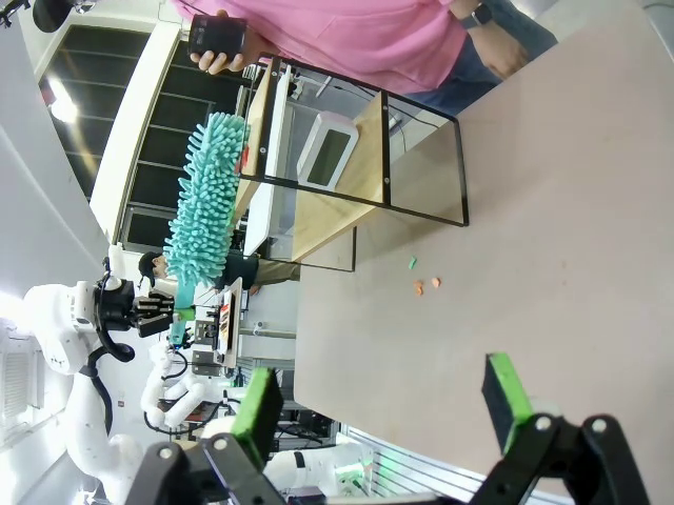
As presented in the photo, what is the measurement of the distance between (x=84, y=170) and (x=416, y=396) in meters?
5.199

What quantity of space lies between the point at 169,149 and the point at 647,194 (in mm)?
5230

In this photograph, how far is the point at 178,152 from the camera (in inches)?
182.90

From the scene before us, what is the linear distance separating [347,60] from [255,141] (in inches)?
12.07

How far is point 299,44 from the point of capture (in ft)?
2.050

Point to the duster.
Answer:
[206,200]

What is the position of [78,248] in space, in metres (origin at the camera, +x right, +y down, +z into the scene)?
(-2.747, -0.118, 3.317)

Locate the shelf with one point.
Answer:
(338, 200)

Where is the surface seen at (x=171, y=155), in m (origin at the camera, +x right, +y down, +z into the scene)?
(-2.278, -1.397, 4.608)

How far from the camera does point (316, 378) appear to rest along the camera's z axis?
40.73 inches

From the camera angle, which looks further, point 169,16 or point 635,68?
point 169,16

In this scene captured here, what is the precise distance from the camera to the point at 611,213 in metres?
0.347

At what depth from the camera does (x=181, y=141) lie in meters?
4.665

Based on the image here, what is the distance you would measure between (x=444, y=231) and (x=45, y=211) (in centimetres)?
319.5

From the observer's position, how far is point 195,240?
617 millimetres

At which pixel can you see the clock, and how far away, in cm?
(329, 156), 58.7 cm

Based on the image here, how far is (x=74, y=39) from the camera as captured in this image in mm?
4087

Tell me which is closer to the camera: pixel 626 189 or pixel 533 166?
pixel 626 189

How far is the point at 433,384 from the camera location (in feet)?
1.909
